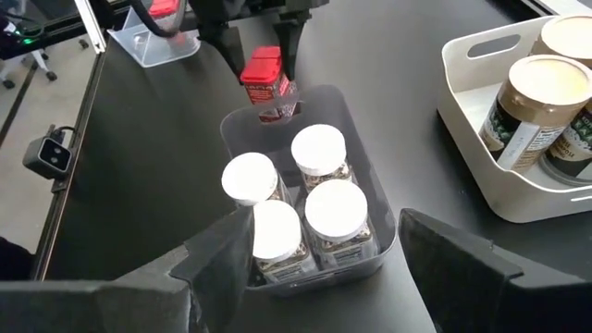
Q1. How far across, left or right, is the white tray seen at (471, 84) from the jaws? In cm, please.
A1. 20.4 to the right

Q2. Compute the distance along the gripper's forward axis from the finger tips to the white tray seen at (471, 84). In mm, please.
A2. 294

